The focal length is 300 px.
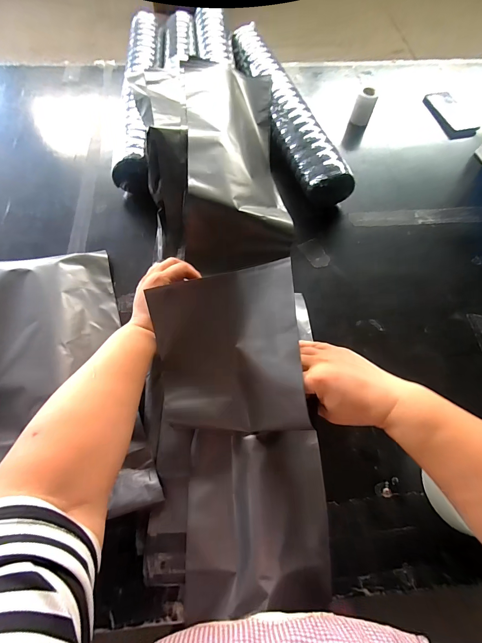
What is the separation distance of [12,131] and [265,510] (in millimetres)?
944

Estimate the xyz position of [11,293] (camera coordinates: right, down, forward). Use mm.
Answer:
(-352, -44, 467)

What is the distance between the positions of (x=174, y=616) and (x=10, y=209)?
2.444 feet

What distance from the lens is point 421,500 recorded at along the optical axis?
1.413 feet

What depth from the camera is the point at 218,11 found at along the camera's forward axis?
816 mm

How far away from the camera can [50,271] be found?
1.635 feet

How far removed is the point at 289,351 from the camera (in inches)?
13.99

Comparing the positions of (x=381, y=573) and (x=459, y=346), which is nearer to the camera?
(x=381, y=573)

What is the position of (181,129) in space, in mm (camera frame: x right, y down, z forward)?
(-110, -357, 565)

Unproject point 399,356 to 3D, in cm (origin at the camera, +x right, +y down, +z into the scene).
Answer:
(27.2, 6.0, 52.2)

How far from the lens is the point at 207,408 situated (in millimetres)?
413

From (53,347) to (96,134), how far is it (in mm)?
551

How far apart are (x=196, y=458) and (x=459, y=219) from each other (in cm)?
72.1

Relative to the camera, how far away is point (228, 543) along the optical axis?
371mm

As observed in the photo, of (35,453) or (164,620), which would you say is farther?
(164,620)

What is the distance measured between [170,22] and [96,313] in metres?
0.858

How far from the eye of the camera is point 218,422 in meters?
0.411

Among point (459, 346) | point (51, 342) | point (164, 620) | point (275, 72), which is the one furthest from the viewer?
point (275, 72)

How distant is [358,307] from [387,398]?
0.267 m

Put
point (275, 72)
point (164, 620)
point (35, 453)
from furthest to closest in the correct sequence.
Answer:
point (275, 72) > point (164, 620) > point (35, 453)

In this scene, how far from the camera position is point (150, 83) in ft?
2.184

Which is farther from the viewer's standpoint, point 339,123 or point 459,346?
point 339,123

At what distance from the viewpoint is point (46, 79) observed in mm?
805
